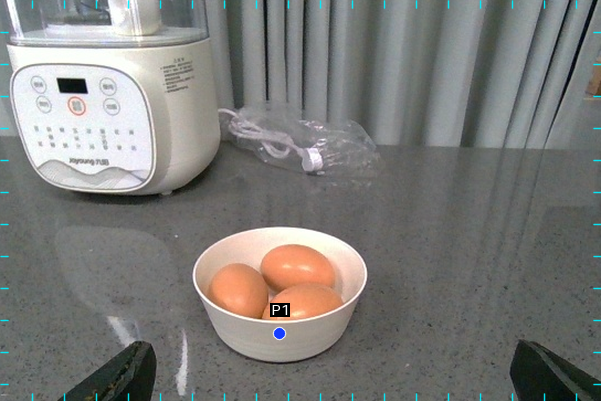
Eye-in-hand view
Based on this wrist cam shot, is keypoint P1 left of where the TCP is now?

yes

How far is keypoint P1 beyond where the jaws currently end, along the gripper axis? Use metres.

0.128

